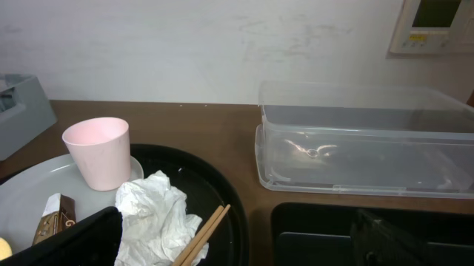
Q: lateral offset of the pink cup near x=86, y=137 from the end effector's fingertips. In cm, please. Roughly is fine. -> Left by 21 cm.
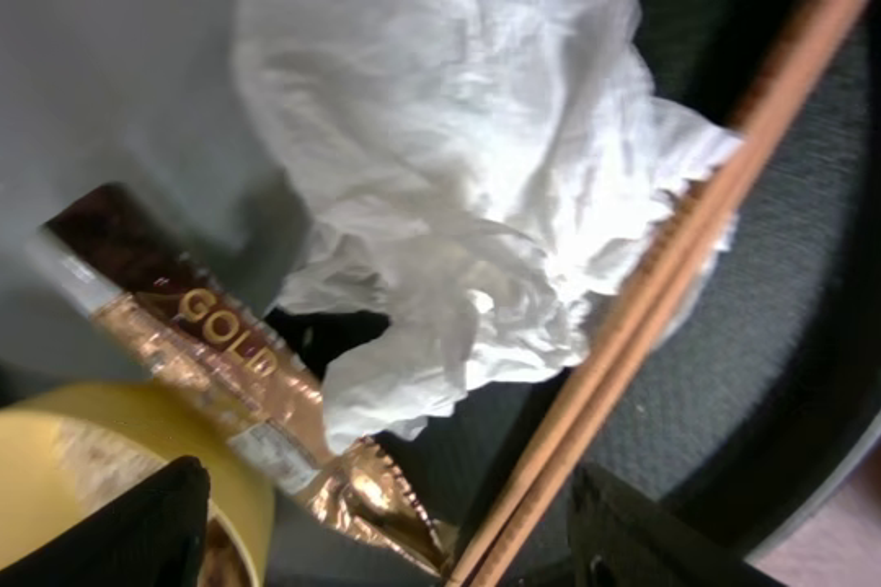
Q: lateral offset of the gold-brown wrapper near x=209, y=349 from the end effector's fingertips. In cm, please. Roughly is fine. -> Left by 5 cm.
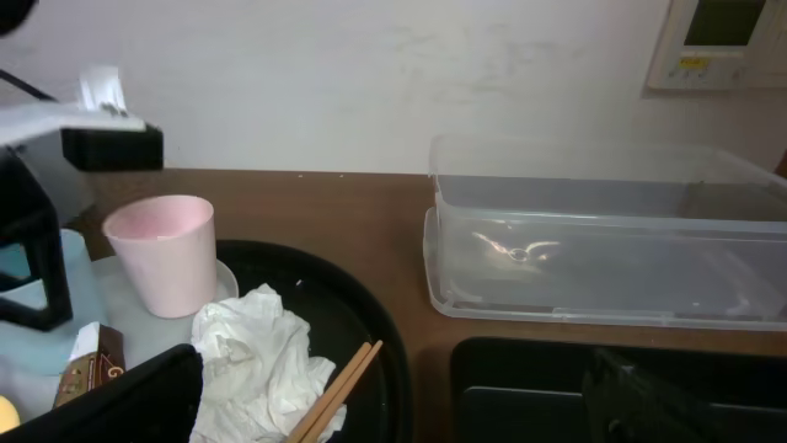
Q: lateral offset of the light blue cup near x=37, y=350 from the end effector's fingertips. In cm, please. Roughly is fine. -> Left by 24 cm.
